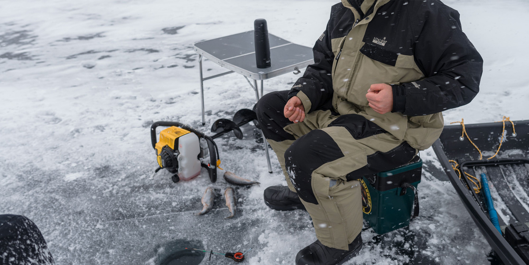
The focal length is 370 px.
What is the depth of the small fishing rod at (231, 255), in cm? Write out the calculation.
Opposite edges: (185, 249), (251, 249)
Physical size parallel to the image plane ≈ 33.9 cm
Size in pixels = 251 − 185 = 66 px
Distance = focal length × physical size / size in pixels = 370 × 33.9 / 66 = 190.0 cm
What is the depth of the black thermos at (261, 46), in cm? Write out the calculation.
Opposite edges: (260, 18), (263, 68)
Physical size parallel to the image plane ≈ 33.1 cm
Size in pixels = √((263 − 260)² + (68 − 18)²) = 50 px
Distance = focal length × physical size / size in pixels = 370 × 33.1 / 50 = 244.9 cm
